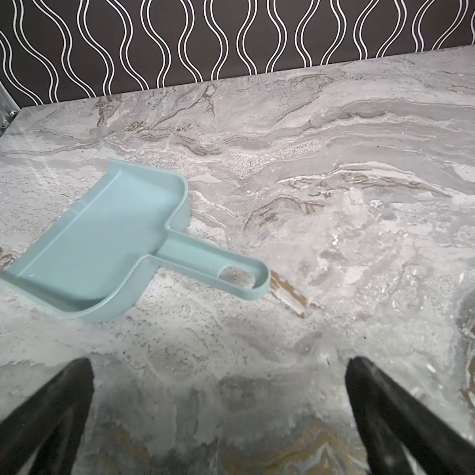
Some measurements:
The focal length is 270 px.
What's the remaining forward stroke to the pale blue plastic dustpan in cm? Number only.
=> 9.7
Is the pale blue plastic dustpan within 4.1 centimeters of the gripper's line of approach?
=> no
